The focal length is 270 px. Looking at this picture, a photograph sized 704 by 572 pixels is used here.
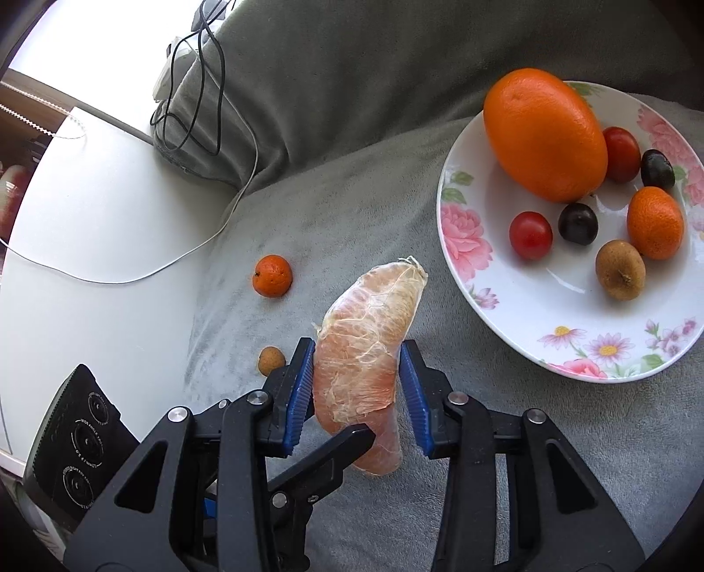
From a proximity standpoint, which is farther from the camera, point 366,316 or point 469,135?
point 469,135

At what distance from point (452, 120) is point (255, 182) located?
29.5 centimetres

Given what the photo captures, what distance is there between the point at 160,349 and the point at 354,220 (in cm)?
39.0

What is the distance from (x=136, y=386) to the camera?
0.315 meters

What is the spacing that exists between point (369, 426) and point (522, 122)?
0.512 ft

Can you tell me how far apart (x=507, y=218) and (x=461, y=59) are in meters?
0.144

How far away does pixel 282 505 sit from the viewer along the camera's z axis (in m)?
0.076

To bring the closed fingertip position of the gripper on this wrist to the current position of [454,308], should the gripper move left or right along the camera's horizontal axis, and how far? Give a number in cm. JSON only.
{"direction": "right", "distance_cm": 5.7}

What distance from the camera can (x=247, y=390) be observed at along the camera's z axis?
0.248 metres

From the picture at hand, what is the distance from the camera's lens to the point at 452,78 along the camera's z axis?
0.174m

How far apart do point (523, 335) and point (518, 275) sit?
3.7 cm

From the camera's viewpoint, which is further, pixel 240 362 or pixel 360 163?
pixel 240 362

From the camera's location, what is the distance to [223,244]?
1.300ft

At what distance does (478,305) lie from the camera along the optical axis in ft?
0.368

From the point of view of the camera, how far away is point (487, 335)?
5.21 inches

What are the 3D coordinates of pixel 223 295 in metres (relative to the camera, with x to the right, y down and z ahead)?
(-0.178, 0.024, 0.341)

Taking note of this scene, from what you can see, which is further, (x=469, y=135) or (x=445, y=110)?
(x=445, y=110)

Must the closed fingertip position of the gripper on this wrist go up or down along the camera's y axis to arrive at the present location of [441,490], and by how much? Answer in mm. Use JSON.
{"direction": "down", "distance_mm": 83}

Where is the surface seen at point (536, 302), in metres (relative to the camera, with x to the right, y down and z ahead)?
(0.087, 0.012, 0.108)

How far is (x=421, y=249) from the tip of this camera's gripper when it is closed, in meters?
0.085

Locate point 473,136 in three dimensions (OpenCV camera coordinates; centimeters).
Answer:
(7.6, -9.0, 14.3)

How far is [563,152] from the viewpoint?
0.084m

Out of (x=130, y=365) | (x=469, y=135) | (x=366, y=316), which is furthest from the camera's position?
(x=130, y=365)

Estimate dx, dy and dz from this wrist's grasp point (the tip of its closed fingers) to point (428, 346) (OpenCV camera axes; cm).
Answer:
(4.3, 0.4, 2.3)

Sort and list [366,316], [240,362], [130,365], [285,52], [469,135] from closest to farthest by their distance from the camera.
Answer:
[366,316] → [469,135] → [285,52] → [240,362] → [130,365]

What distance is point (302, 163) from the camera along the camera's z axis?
13.49 inches

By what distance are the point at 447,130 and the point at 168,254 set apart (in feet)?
1.433
